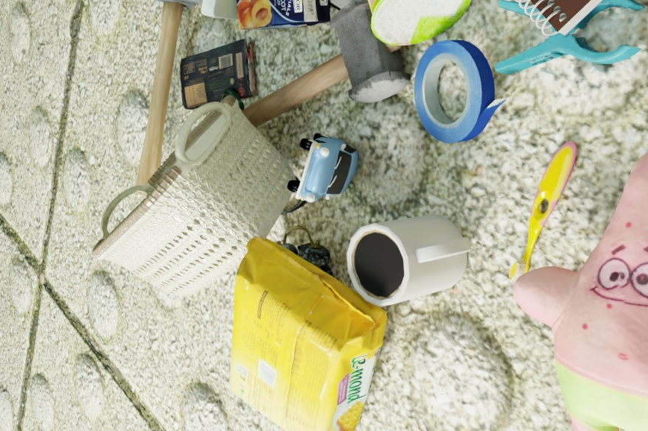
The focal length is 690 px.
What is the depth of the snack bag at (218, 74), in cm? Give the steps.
Endpoints: (180, 81), (254, 66)
True size ≈ 10.0 cm
Size in the image = √((254 − 180)² + (81 − 66)²) = 76 px
Depth = focal length × true size ÷ size in the image = 690 × 10.0 ÷ 76 = 90.8 cm
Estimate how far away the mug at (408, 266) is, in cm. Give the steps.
Endpoints: (347, 270), (470, 249)
True size ≈ 11.6 cm
Size in the image = √((470 − 347)² + (270 − 249)²) = 125 px
Depth = focal length × true size ÷ size in the image = 690 × 11.6 ÷ 125 = 64.0 cm
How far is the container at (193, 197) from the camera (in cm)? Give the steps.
Endpoints: (238, 104), (101, 260)
True size ≈ 23.8 cm
Size in the image = √((238 − 101)² + (260 − 104)²) = 208 px
Depth = focal length × true size ÷ size in the image = 690 × 23.8 ÷ 208 = 79.0 cm
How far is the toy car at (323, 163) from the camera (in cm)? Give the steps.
Endpoints: (330, 137), (311, 202)
True size ≈ 6.9 cm
Size in the image = √((330 − 311)² + (202 − 137)²) = 68 px
Depth = focal length × true size ÷ size in the image = 690 × 6.9 ÷ 68 = 70.0 cm
